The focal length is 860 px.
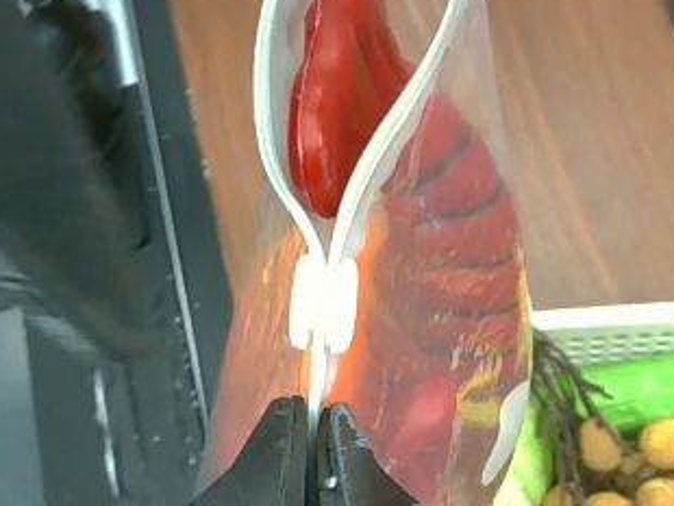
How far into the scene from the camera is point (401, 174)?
0.156m

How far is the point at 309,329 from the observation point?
13.7 cm

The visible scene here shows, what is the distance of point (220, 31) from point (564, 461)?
402mm

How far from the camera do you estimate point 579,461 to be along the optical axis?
1.398ft

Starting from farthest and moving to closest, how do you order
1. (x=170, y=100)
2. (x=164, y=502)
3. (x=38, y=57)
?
(x=170, y=100) → (x=164, y=502) → (x=38, y=57)

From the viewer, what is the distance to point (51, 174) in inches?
4.94

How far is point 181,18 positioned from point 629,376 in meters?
0.419

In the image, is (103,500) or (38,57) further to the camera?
(103,500)

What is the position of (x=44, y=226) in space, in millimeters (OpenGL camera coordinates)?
(-41, 4, -121)

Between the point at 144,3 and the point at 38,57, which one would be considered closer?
the point at 38,57

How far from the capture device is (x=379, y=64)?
152 millimetres

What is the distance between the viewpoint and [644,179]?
1.809ft

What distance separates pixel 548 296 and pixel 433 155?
1.281 feet

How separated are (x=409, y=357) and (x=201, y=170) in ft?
1.503

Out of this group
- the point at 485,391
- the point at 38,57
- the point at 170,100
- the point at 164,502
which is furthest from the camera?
the point at 170,100

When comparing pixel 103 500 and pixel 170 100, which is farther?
pixel 170 100

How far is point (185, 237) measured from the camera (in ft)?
1.943

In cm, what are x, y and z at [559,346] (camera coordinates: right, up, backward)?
(11.9, -5.0, -45.6)

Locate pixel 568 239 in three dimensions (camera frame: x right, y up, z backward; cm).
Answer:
(14.6, 0.8, -54.5)

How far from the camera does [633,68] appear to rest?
0.579 m

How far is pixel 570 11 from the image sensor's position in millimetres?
602

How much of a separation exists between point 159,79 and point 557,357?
363 millimetres

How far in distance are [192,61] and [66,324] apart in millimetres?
545
